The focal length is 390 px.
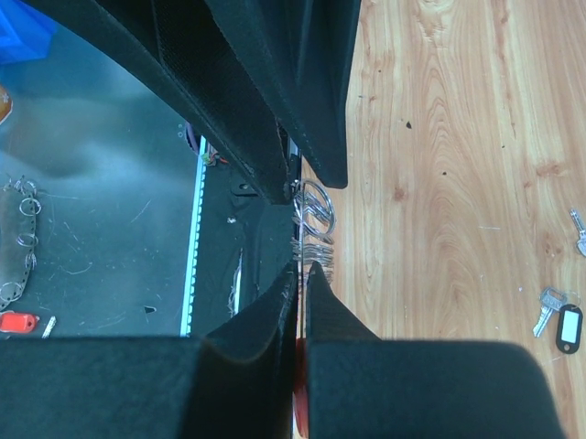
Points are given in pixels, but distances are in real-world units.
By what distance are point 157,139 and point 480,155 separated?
1.337ft

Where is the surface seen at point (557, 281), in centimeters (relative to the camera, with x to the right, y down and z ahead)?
(27.3, 6.4, 38.6)

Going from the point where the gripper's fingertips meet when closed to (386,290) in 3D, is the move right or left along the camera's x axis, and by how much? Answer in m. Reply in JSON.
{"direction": "right", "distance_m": 0.097}

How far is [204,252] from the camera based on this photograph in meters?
0.474

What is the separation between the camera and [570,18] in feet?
1.505

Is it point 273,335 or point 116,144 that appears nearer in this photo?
point 273,335

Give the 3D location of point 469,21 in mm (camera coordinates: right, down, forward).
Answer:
(227, -255, 487)

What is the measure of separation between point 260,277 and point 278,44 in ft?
1.211

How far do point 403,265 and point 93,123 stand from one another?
0.459 meters

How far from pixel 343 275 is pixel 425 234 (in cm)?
10.1

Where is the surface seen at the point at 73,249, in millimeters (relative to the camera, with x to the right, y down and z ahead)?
(-275, 37, 514)

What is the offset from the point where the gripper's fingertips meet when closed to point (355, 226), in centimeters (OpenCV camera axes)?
(6.8, -1.1, 29.8)

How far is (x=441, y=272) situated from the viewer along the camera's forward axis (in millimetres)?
413

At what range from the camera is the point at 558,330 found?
1.224 feet

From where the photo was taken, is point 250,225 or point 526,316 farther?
point 250,225

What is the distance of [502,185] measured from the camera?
42.4 centimetres

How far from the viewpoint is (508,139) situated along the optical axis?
0.436 metres

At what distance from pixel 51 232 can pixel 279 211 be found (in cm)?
30.2

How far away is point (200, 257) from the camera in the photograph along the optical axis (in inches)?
18.66

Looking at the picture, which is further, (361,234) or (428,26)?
(428,26)

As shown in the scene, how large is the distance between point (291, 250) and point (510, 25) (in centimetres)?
39.4

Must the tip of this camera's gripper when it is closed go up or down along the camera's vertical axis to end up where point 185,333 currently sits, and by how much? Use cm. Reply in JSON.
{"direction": "down", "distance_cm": 11.0}

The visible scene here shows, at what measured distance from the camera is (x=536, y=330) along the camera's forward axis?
377 mm

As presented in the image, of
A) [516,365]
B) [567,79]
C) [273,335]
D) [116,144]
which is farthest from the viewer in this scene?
[116,144]

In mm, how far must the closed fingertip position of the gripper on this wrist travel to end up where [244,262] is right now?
319

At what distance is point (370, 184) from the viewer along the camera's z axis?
457 mm

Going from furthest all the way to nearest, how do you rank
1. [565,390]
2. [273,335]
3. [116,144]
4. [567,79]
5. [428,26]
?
[116,144], [428,26], [567,79], [565,390], [273,335]
